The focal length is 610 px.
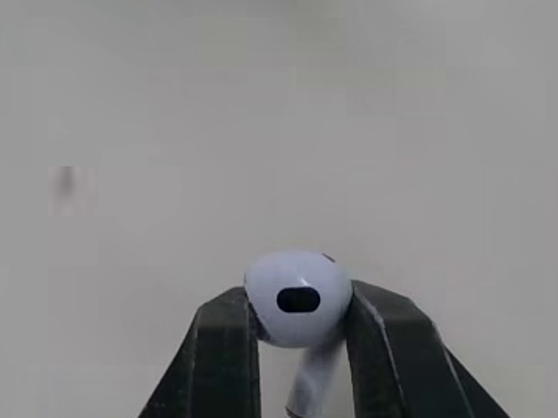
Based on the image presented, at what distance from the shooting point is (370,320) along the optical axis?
0.270 feet

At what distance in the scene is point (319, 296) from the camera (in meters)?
0.090

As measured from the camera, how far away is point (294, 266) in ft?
0.303

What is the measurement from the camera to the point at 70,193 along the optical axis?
172 mm

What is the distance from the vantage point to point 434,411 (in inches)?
2.57

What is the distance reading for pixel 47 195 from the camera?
0.171 metres

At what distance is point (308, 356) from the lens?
10.6cm

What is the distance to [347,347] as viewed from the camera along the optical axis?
0.094 meters

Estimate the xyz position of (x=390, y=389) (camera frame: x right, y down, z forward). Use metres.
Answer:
(0.013, 0.021, 0.071)

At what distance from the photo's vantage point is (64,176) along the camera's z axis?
0.174 meters
